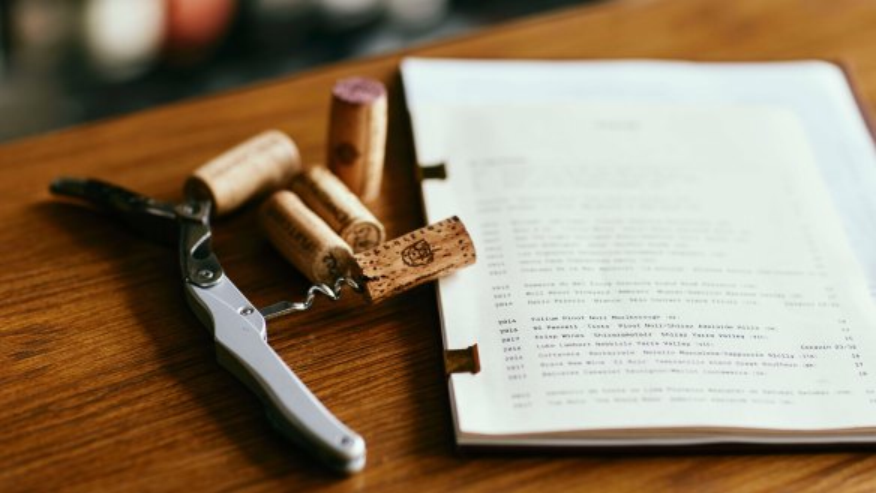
Do you know how wide the silver metal handle is?

0.014 meters.

What does the wine cork located at 359,134 measure across?

0.021 meters.

real length of the wine cork located at 359,134?

0.046 meters.

Give me the range from the camera to the corkscrew metal helix.

0.578 meters.

What's the distance to the silver metal handle from the camera position?

0.538 meters.

